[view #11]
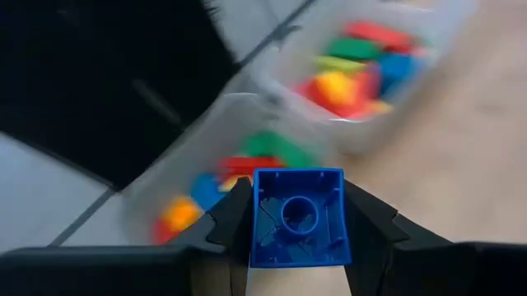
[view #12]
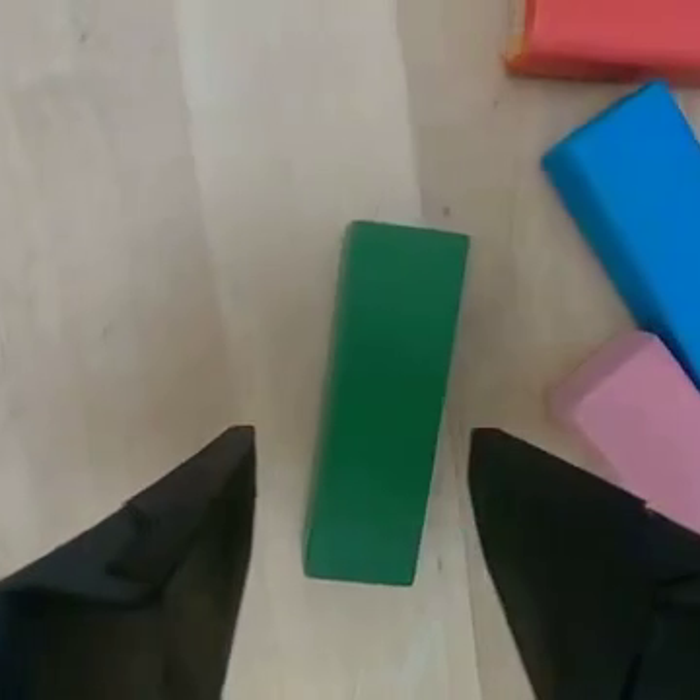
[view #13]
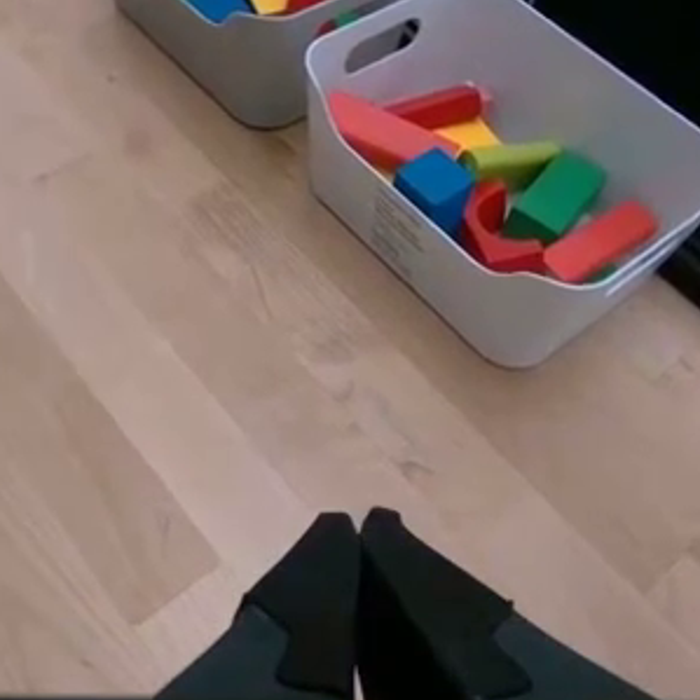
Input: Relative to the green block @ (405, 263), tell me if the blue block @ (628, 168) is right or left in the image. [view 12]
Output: right
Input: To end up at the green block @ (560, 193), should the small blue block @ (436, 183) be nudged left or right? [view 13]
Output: right
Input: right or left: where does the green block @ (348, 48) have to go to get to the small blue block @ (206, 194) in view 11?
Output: left
